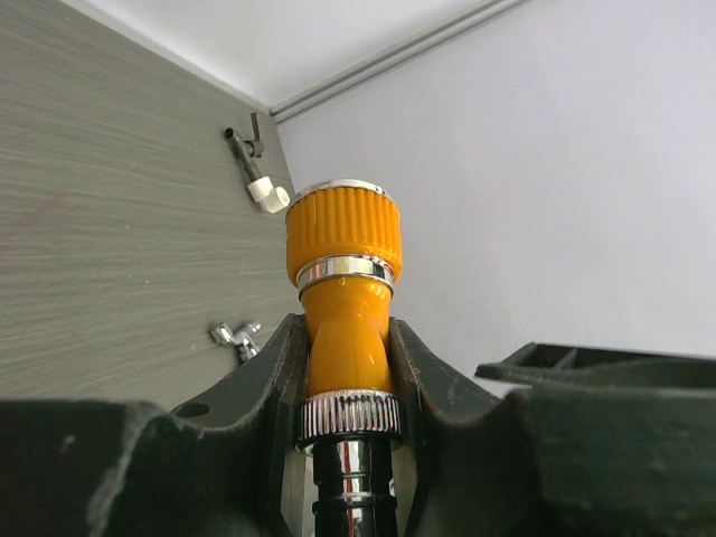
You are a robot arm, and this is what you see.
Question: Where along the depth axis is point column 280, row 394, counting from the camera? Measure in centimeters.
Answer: 8.5 cm.

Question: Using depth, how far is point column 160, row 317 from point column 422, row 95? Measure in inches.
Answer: 24.4 in.

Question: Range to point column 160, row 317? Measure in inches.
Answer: 18.8 in.

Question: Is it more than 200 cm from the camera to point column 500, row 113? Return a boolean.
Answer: False

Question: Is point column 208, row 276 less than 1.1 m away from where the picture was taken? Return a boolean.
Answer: True

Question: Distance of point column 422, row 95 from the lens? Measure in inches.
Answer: 32.7 in.

